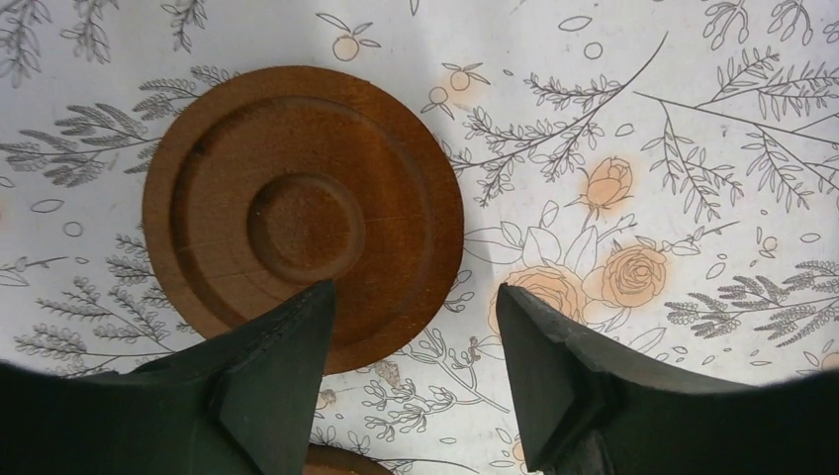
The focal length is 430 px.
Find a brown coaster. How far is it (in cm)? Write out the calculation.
Location: (304, 193)
Opposite edges: (151, 169), (460, 261)
Size in pixels = √((460 − 151)² + (261 − 169)²) = 322 px
Actual size ≈ 11.2 cm
Depth = focal length × actual size / size in pixels = 430 × 11.2 / 322 = 15.0 cm
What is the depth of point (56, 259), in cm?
15.5
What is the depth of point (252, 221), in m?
0.152
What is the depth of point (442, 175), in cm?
15.0
